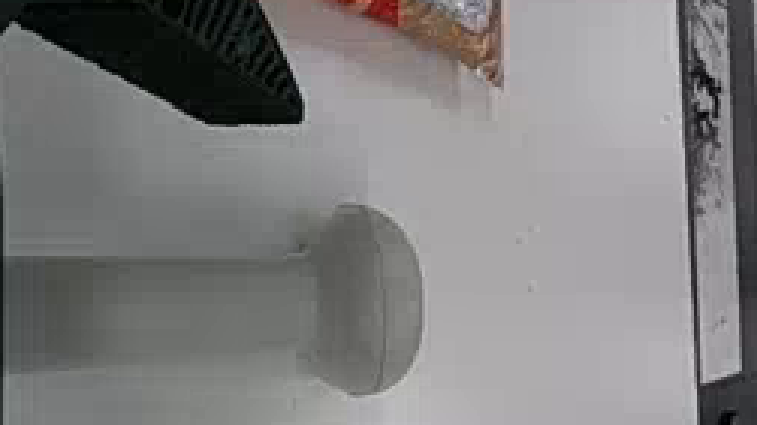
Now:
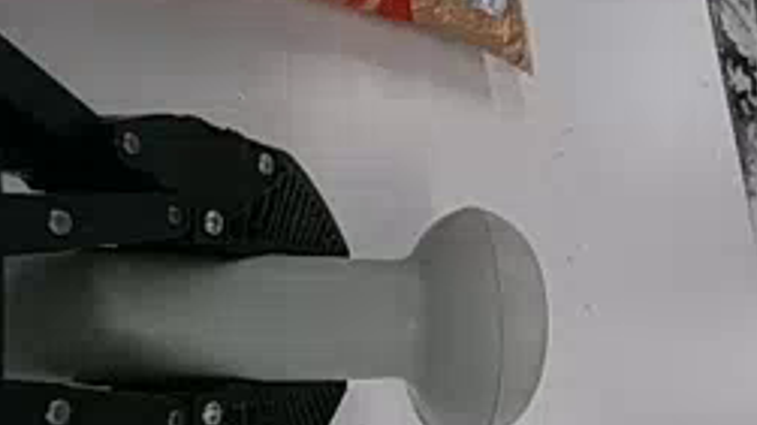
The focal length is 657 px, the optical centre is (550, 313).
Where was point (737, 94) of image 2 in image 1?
[698, 113]
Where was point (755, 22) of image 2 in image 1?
[726, 46]
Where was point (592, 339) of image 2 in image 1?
[526, 346]
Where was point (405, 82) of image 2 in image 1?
[383, 84]
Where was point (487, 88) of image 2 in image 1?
[459, 98]
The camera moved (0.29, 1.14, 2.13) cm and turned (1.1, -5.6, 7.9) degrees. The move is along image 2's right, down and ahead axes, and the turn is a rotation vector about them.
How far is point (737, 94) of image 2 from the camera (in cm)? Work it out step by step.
Match in image 1: (698, 113)
Lens distortion: small
Without the rotation = (698, 113) rotated by (-1.1, 5.6, -7.9) degrees = (737, 99)
Disparity in y = 99 - 94 = 5 px, too small to triangulate
Depth ≈ 236.4 cm
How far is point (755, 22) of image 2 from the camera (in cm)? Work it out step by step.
Match in image 1: (726, 46)
Lens distortion: small
Without the rotation = (726, 46) rotated by (-1.1, 5.6, -7.9) degrees = (756, 27)
Disparity in y = 27 - 22 = 5 px, too small to triangulate
Depth ≈ 258.7 cm
